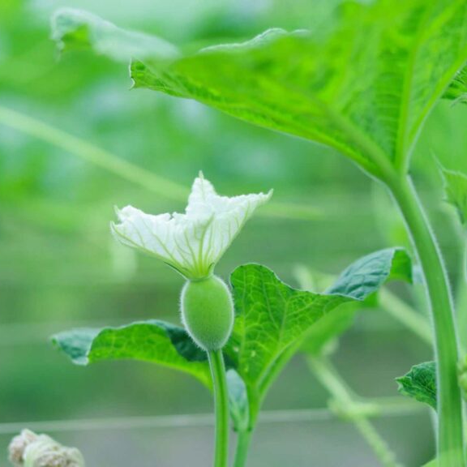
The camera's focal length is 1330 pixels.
**I'm about to grab the young green gourd fruit. How wide is it?**
about 2.4 cm

**Length of the white flower petal?**
about 7.0 cm

**How far does the young green gourd fruit lie from the point of view of this shot?**
about 60.6 cm

**What does the lobed leaf @ <252, 328> measure lengthwise?**
about 17.8 cm

**Estimate how far the lobed leaf @ <252, 328> lies from the young green gourd fruit @ <207, 311> in the physical scene.**
about 7.9 cm

